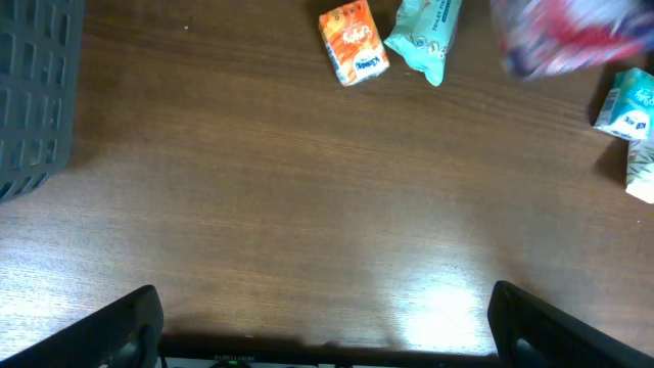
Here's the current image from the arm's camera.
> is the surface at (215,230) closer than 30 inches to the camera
yes
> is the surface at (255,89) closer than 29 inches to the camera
yes
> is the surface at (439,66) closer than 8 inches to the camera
no
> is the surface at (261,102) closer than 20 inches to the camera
yes
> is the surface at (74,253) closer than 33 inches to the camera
yes
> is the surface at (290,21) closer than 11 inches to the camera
no
